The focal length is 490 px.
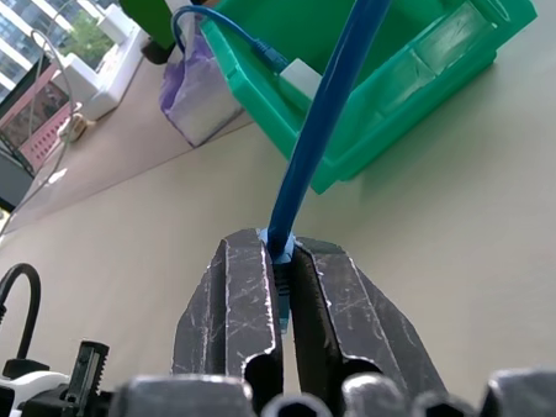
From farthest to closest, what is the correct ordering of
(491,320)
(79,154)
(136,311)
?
(79,154)
(136,311)
(491,320)

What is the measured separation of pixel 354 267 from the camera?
81 mm

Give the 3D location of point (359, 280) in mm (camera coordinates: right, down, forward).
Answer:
(13, 11, 78)

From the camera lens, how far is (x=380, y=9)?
80mm

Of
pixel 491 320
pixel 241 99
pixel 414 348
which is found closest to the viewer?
pixel 414 348

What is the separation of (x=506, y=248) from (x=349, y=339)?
0.456ft

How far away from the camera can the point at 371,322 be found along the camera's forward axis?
6.9 cm

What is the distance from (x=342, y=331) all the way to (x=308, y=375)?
1.1 cm

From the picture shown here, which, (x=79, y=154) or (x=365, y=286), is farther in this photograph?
(x=79, y=154)

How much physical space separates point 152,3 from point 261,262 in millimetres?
481

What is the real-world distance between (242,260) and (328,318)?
1.8 centimetres

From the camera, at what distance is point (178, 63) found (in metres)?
0.43

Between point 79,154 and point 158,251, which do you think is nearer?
point 158,251

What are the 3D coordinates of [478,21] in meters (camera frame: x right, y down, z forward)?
(0.090, -0.084, 0.231)

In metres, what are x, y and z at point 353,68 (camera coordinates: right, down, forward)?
(0.012, -0.023, 0.082)

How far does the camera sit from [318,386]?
0.07 metres

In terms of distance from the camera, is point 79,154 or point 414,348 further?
point 79,154

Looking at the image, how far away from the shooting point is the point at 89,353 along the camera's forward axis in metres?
0.21

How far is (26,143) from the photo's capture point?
81.9 centimetres

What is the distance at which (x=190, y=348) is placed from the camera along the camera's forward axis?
0.210 feet

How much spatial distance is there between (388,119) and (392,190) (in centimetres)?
3.5

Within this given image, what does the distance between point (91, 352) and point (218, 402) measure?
0.610 ft

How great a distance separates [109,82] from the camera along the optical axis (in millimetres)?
690
